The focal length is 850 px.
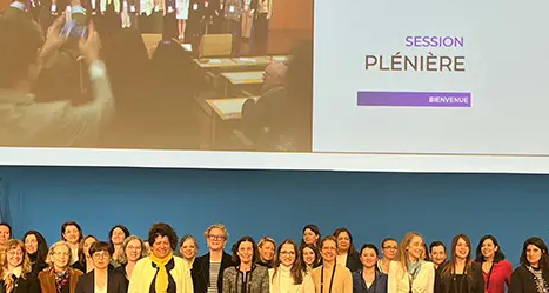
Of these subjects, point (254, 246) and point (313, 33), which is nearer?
point (254, 246)

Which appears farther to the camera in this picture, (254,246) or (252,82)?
(252,82)

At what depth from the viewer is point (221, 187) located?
826cm

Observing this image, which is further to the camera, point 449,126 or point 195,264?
point 449,126

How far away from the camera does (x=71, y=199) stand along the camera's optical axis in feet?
27.1

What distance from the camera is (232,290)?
587 centimetres

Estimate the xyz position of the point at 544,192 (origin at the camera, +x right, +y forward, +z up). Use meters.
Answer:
(2.60, 8.14, -0.44)

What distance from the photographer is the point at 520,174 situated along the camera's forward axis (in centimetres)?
820

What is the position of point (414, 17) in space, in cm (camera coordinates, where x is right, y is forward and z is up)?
(129, 785, 119)

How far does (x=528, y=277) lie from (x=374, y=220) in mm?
2430

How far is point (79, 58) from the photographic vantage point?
7964 mm

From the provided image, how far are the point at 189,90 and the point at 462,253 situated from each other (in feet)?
10.1

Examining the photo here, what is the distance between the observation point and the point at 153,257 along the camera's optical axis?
5866 millimetres

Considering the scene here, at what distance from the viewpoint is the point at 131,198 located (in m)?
8.23

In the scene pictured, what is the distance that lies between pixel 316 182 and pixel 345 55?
1.27 meters

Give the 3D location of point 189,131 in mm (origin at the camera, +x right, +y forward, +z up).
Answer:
(-782, 7925, 140)

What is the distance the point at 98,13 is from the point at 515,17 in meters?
3.85

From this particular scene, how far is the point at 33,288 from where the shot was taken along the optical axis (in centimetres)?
579

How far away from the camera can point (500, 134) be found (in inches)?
307

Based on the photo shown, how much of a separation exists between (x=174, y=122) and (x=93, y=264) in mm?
2270

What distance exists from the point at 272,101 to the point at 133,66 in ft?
4.35
